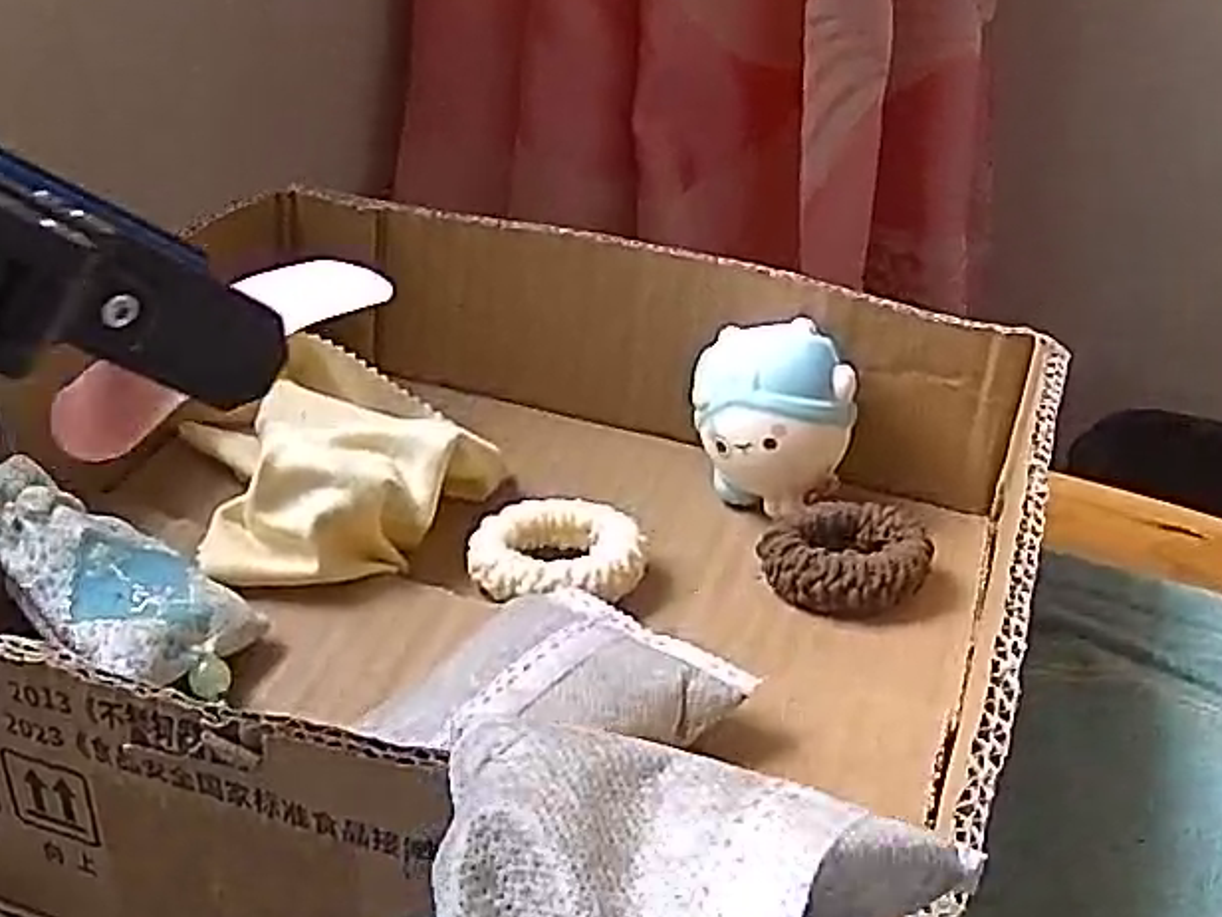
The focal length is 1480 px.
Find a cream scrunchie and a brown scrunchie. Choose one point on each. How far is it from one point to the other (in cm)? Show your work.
Cream scrunchie: pixel (558, 552), depth ≈ 40.2 cm
Brown scrunchie: pixel (842, 562), depth ≈ 38.4 cm
Difference in the image plane ≈ 7.5 cm
Depth difference = 40.2 - 38.4 = 1.8 cm
Straight-line distance = √(difference in the image plane² + depth difference²) = √(7.5² + 1.8²) = 7.7 cm
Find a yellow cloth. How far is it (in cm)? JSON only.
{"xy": [338, 493], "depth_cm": 36.1}
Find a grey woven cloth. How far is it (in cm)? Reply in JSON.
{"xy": [627, 908], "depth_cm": 13.7}
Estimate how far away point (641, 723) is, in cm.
31.6
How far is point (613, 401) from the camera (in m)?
0.465
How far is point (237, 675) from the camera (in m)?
0.343
